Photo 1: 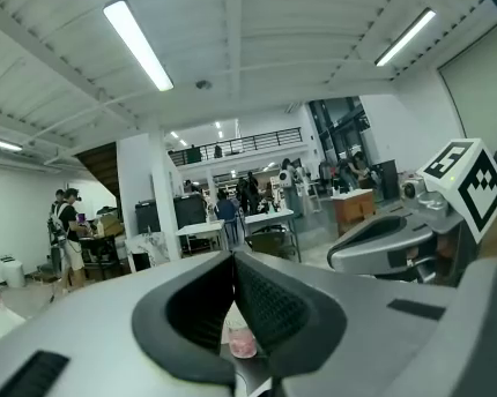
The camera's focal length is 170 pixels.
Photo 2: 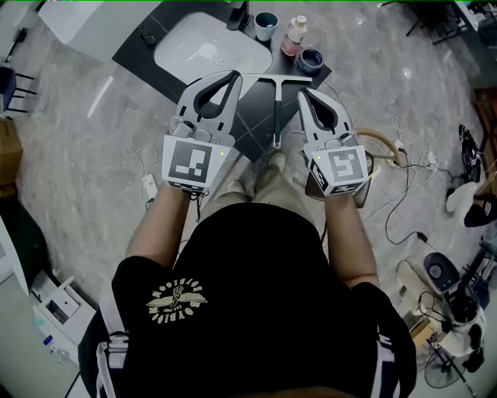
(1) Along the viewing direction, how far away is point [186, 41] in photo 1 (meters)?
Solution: About 1.40 m
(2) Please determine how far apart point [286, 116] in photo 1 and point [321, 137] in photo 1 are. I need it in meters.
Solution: About 1.42 m
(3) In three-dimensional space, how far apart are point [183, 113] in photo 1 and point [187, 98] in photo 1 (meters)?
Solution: About 0.30 m
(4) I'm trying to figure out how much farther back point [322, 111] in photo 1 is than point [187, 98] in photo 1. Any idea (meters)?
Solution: About 2.33 m
